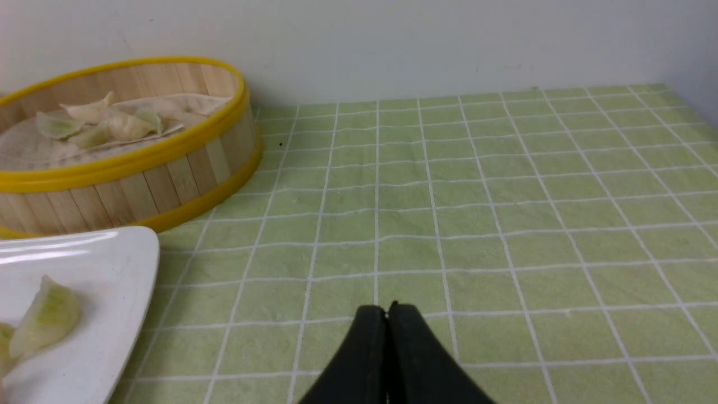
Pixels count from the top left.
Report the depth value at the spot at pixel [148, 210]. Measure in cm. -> approx. 40.9 centimeters
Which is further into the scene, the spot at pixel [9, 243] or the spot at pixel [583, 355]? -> the spot at pixel [9, 243]
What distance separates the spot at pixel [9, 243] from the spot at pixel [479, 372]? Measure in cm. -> approx. 35.9 centimeters
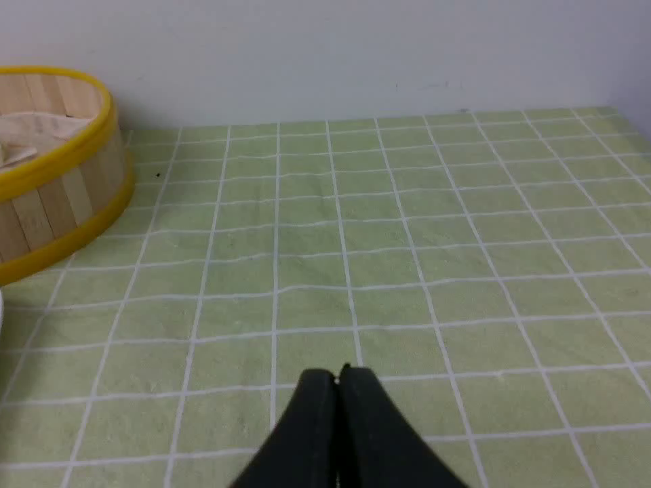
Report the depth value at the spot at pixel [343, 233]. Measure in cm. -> approx. 43.9 centimeters
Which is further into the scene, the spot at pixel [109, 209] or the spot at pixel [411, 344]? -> the spot at pixel [109, 209]
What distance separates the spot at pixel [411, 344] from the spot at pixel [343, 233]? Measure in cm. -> approx. 12.1 centimeters
